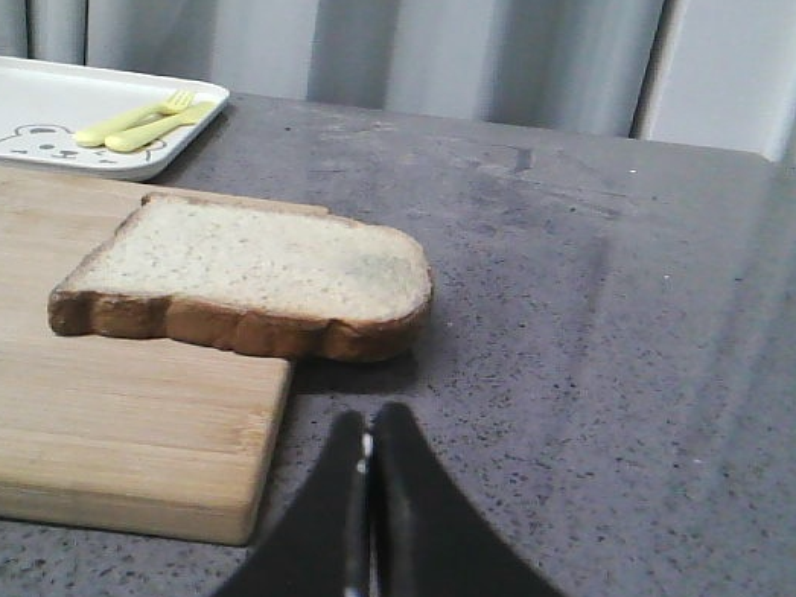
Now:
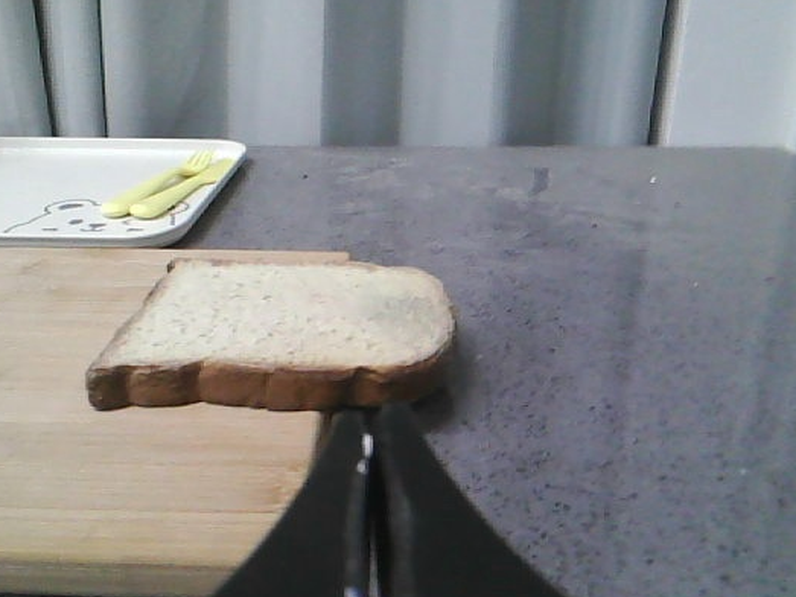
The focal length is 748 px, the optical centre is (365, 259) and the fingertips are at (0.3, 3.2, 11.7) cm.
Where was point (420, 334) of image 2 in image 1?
[397, 293]
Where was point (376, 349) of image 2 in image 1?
[351, 303]
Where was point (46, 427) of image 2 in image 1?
[2, 346]
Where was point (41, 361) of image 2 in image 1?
[2, 280]
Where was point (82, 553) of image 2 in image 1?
[31, 475]
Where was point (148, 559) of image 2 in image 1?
[99, 488]
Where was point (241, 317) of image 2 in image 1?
[215, 257]
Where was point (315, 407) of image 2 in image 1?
[284, 354]
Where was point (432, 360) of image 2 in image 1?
[406, 320]
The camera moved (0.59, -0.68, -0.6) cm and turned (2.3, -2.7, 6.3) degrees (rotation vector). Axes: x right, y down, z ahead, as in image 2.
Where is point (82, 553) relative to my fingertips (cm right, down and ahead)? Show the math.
Match in image 1: (31, 475)
Lens distortion: small
Corrected for the turn = (31, 475) rotated by (-2.3, 2.7, -6.3) degrees = (95, 537)
Parallax in y = 537 - 553 = -16 px
Pixels from centre = 537 - 259 = 278 px
Depth = (focal length · move down - pixels from centre · move ahead) / parallax = (748 · (-0.68) - 278 · (-0.6)) / (-16) = (-508.64 - (-166.8)) / (-16) = -341.84 / (-16) = 21.4 cm
Right of the camera = (x - centre x) · depth / focal length = (82 - 365) · 21.4 / 748 = -8.1 cm
Down from the camera = (y - centre y) · depth / focal length = (553 - 259) · 21.4 / 748 = 8.4 cm
Offset = (right, down, depth) - fingertips = (-8.1, 8.4, 21.4) - (0.3, 3.2, 11.7) = (-8.4, 5.2, 9.7) cm
Between the fingers? no
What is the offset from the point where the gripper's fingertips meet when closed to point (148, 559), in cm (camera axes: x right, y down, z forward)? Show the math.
Match in image 1: (99, 488)
Lens distortion: small
Corrected for the turn = (99, 488) rotated by (-2.3, 2.7, -6.3) degrees = (163, 544)
Parallax in x = 163 - 148 = 15 px
Pixels from centre = 163 - 365 = -202 px
Depth = (focal length · move right - pixels from centre · move ahead) / parallax = (748 · 0.59 - (-202) · (-0.6)) / 15 = (441.32 - 121.2) / 15 = 320.12 / 15 = 21.3 cm
Right of the camera = (x - centre x) · depth / focal length = (148 - 365) · 21.3 / 748 = -6.2 cm
Down from the camera = (y - centre y) · depth / focal length = (559 - 259) · 21.3 / 748 = 8.5 cm
Offset = (right, down, depth) - fingertips = (-6.2, 8.5, 21.3) - (0.3, 3.2, 11.7) = (-6.5, 5.3, 9.6) cm
Between the fingers? no
